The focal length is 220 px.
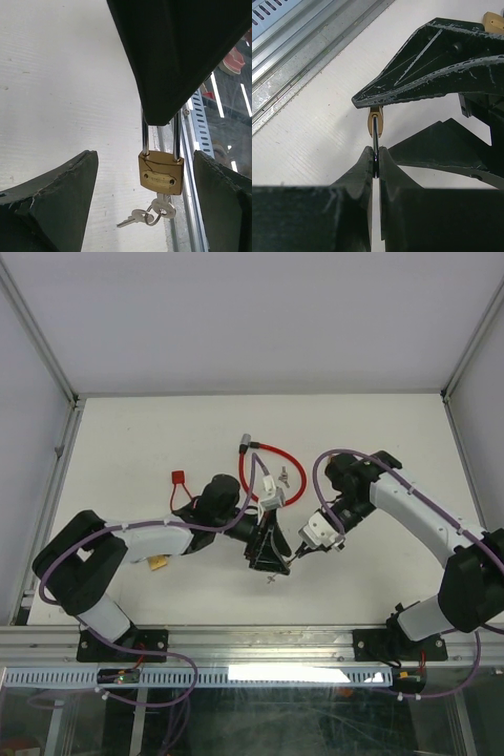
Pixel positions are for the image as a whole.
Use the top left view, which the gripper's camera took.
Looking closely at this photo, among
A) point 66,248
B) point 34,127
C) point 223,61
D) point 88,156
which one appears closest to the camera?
point 66,248

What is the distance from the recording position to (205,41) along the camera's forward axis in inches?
3.40

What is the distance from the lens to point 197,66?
9.2 cm

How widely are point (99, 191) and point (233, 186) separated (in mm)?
185

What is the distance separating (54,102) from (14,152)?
7.0 centimetres

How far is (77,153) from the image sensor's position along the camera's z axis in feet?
0.81

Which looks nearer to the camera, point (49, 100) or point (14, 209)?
point (14, 209)

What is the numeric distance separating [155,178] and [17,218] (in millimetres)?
95

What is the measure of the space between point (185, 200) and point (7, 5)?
1.105ft

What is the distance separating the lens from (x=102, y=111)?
28.4 centimetres

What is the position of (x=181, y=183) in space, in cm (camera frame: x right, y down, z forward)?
(3.5, 3.6, 13.6)

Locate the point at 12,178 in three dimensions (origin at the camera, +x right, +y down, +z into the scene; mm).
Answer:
(-105, 49, 210)

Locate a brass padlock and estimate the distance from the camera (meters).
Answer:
[161,171], 0.136 meters

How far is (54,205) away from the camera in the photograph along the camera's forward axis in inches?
3.19

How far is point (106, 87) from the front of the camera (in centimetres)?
30.2

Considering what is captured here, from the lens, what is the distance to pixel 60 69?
276 millimetres

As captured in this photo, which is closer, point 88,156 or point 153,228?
point 88,156

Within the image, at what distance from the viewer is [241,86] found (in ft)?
1.66
